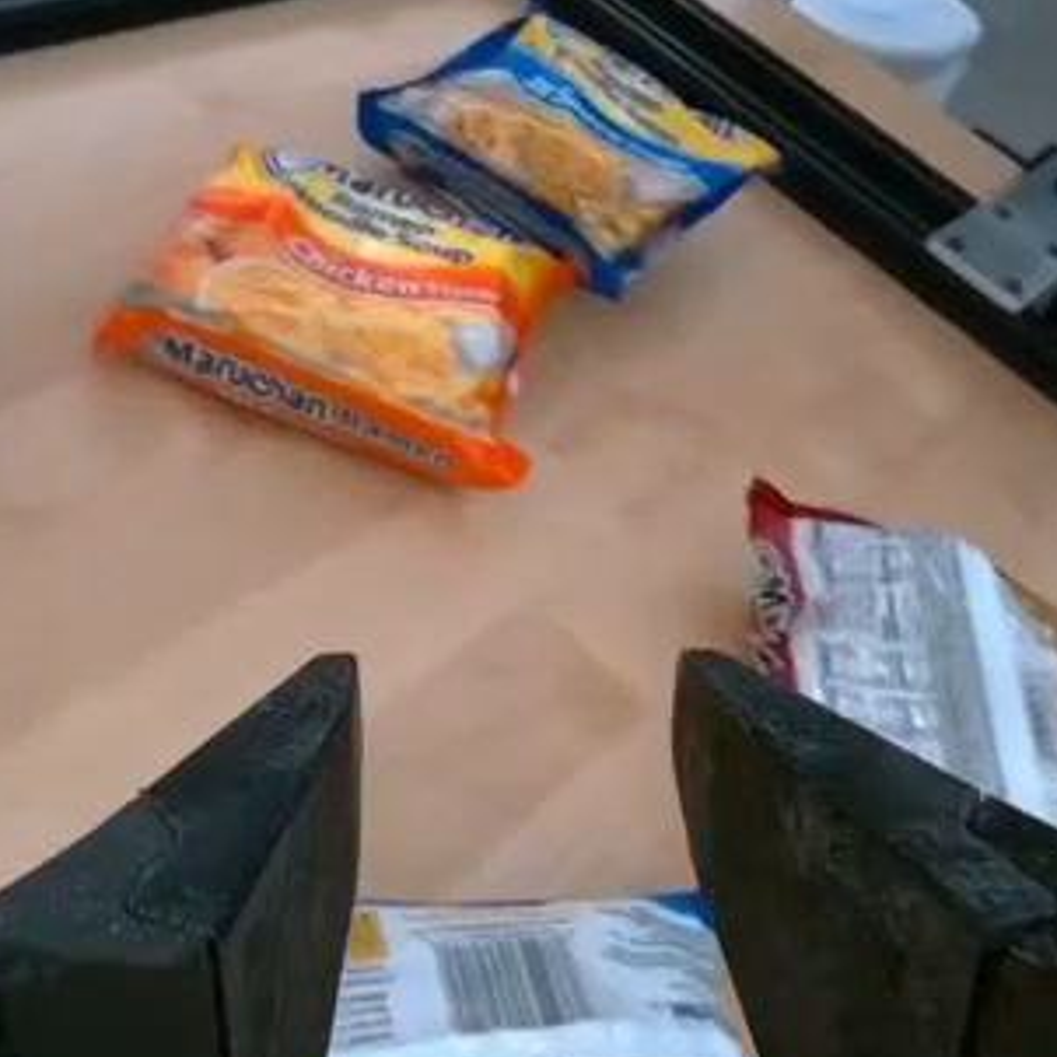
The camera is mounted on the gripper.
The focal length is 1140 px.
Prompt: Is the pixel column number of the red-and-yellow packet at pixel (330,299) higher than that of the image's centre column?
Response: no

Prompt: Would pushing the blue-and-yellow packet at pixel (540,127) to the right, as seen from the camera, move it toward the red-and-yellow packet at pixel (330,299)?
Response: no

